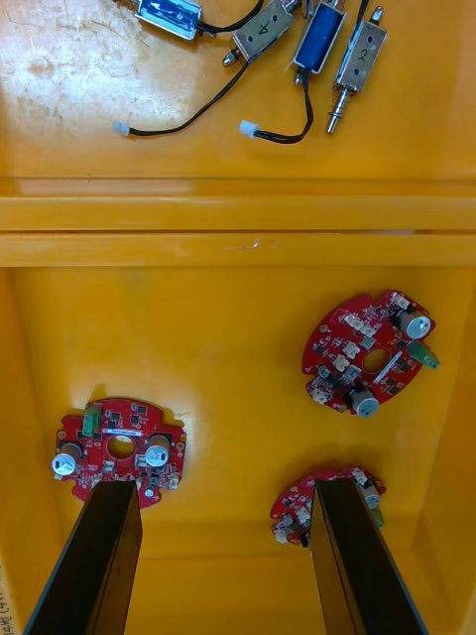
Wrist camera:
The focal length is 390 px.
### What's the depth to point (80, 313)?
Somewhere near 9.9 in.

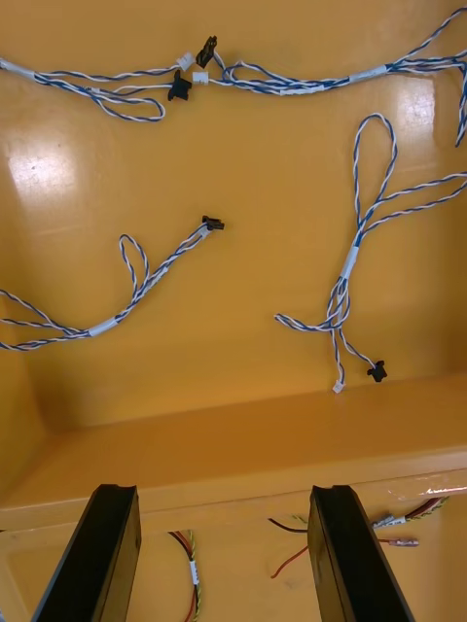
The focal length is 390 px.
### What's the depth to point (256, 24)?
Somewhere near 7.7 in.

